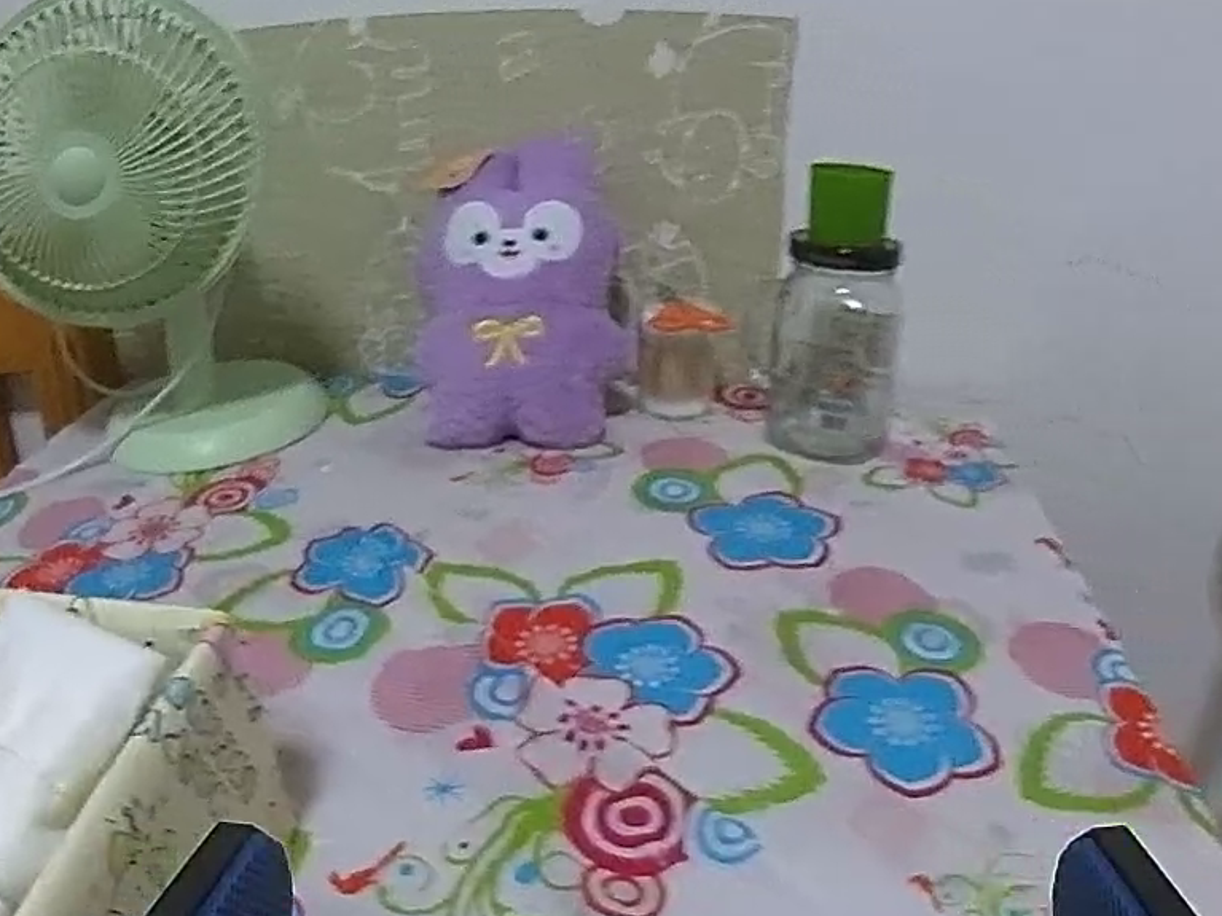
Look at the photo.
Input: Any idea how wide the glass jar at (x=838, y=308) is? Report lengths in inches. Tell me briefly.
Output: The glass jar at (x=838, y=308) measures 3 inches across.
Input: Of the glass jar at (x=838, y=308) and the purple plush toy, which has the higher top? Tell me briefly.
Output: The one that's taller is the purple plush toy.
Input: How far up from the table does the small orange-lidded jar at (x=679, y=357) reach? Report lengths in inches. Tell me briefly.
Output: The small orange-lidded jar at (x=679, y=357) rises 3 inches from the table.
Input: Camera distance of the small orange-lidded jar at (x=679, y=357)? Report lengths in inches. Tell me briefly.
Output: Looking through the camera, the small orange-lidded jar at (x=679, y=357) is about 27 inches away.
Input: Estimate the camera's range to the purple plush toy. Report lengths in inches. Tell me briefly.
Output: The distance between the lens and the purple plush toy is 24 inches.
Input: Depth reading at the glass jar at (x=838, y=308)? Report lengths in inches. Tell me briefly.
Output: Seen from the camera, the glass jar at (x=838, y=308) lies at a depth of 24 inches.
